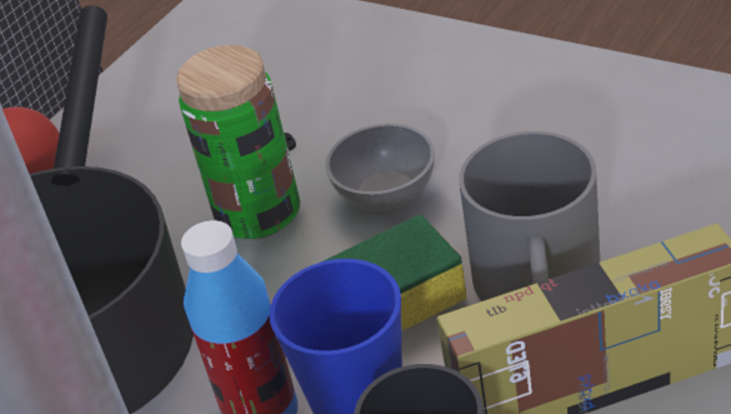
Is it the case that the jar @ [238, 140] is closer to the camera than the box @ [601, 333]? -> Nope.
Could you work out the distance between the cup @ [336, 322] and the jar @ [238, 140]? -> 0.164m.
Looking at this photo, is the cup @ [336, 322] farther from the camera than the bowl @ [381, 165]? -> Nope.
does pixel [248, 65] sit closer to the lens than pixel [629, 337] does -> Nope.
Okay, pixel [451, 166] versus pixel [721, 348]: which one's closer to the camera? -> Pixel [721, 348].
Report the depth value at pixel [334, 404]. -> 0.788m.
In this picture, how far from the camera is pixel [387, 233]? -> 0.908m.
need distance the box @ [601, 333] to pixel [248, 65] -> 0.314m.
